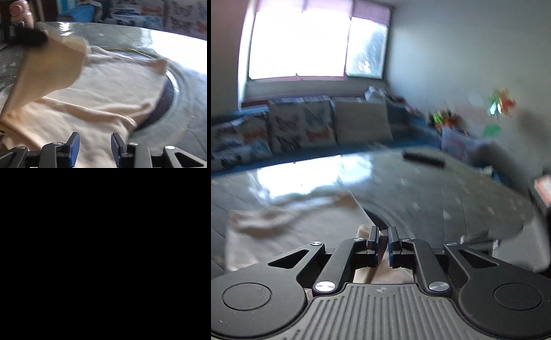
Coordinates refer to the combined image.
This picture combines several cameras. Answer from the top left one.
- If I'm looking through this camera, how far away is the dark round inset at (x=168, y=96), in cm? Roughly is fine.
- 27 cm.
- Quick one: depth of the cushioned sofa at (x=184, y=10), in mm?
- 1334 mm.
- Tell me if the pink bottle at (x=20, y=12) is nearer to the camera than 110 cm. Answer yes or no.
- Yes.
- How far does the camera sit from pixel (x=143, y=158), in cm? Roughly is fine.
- 7 cm.
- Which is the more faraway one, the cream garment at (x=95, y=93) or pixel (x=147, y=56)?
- Pixel (x=147, y=56).
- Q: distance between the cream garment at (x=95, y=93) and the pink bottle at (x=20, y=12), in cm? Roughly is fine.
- 43 cm.
